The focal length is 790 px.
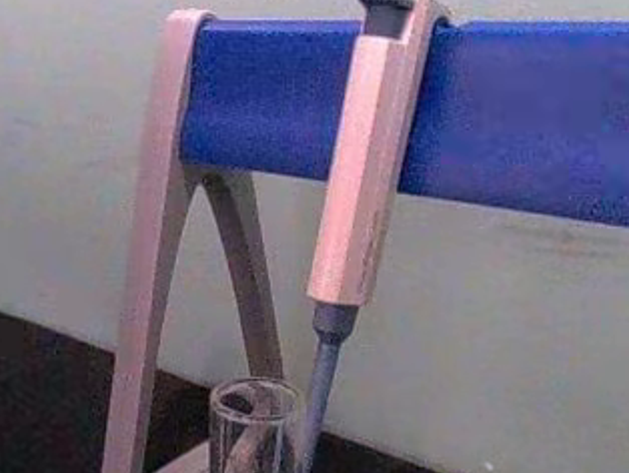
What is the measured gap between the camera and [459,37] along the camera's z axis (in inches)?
12.51

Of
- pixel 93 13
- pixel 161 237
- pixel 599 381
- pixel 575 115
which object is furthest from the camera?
pixel 93 13

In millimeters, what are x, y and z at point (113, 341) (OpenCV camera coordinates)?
(-170, 89, 649)

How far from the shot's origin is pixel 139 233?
1.305ft

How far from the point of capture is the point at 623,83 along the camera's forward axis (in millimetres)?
286

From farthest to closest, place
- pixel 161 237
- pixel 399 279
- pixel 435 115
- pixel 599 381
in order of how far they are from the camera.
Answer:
1. pixel 399 279
2. pixel 599 381
3. pixel 161 237
4. pixel 435 115

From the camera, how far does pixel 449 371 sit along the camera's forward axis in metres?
0.48

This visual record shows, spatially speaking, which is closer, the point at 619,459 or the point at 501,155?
the point at 501,155

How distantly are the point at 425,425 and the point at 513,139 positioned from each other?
0.807 ft

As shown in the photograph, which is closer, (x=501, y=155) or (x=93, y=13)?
(x=501, y=155)

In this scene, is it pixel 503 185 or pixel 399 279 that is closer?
pixel 503 185

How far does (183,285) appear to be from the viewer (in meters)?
0.59

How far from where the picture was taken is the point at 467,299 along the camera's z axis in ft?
1.52

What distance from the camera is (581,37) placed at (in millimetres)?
295

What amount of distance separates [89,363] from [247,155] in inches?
12.95

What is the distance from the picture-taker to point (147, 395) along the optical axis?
40.4cm

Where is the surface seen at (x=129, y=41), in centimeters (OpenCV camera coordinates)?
(-13.2, -13.8, 56.3)

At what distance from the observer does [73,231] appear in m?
0.65

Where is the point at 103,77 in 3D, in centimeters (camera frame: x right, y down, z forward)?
(-15.7, -11.8, 58.6)

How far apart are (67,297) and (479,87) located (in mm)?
471

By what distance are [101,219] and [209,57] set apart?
0.28 metres

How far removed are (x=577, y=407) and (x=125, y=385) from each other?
246 mm

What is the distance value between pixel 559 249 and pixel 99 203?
356 mm
